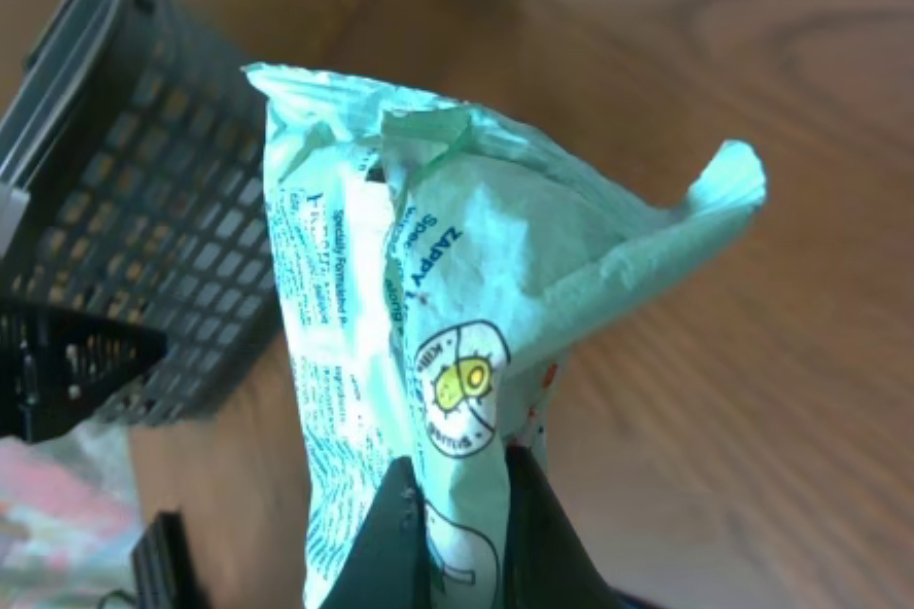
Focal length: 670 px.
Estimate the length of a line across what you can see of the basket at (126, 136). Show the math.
Actual span ~ 31.2 cm
Opposite edges: (19, 92), (277, 332)
Span in pixels = sqrt((277 - 19)**2 + (332 - 92)**2) = 352 px
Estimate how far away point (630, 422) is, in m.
0.384
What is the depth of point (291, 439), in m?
0.599
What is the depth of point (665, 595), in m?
0.336
